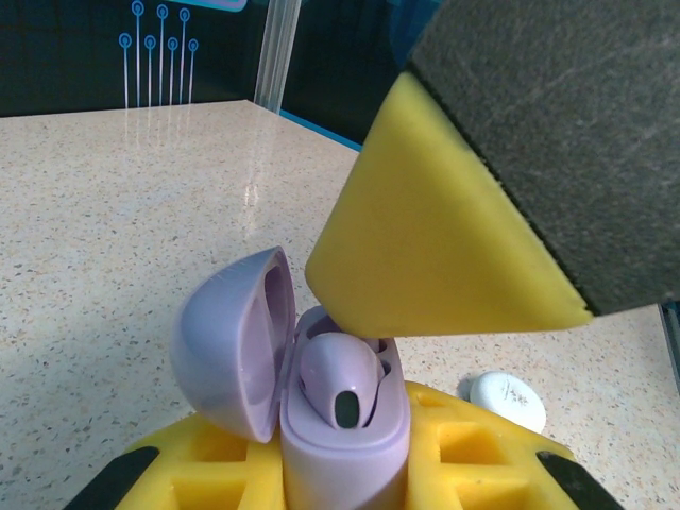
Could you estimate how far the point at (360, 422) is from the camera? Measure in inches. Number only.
2.3
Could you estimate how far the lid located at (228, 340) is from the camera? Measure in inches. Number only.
2.2
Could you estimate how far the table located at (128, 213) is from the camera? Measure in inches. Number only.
14.3
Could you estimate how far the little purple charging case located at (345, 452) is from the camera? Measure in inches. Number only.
2.2
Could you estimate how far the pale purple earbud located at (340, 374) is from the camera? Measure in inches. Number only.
2.4
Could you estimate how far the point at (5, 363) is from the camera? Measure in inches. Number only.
8.6
